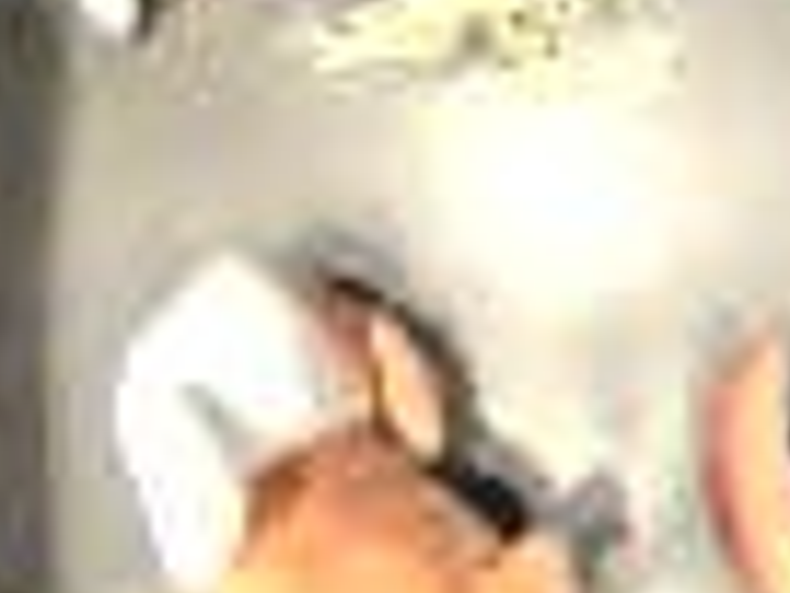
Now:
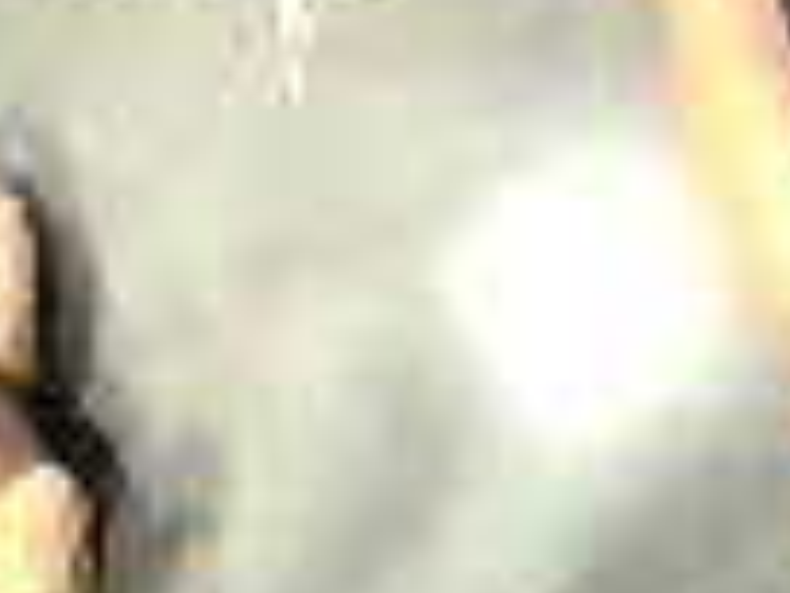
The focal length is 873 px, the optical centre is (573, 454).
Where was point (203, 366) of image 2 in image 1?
[593, 416]
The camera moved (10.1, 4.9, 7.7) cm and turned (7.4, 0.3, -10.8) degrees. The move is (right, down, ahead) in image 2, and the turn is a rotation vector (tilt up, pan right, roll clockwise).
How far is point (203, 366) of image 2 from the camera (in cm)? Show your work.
In image 1: (593, 416)
Lens distortion: too large to triangulate
Depth ≈ 21.7 cm
